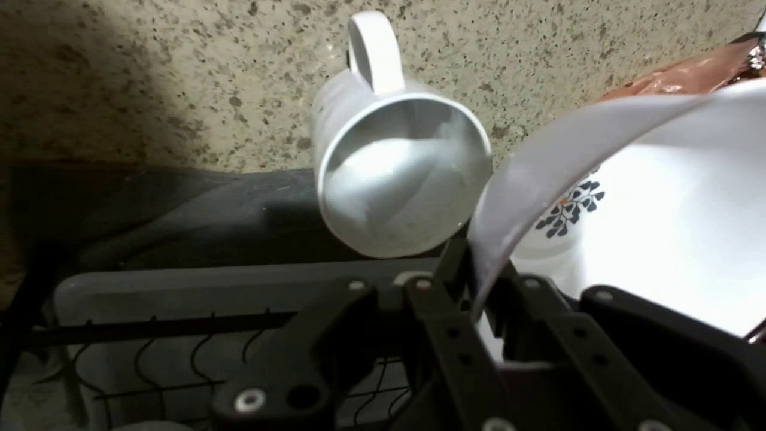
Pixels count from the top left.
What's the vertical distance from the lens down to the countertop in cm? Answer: 30.7 centimetres
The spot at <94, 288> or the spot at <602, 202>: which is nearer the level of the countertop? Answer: the spot at <94, 288>
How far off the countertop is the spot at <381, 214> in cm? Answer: 5.9 centimetres
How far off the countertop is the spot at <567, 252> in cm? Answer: 17.6 centimetres
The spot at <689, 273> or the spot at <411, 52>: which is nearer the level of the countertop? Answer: the spot at <411, 52>
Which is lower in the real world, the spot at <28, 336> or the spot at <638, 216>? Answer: the spot at <28, 336>
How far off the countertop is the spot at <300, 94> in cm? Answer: 0.0 centimetres
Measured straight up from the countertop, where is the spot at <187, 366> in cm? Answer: 5.5 centimetres
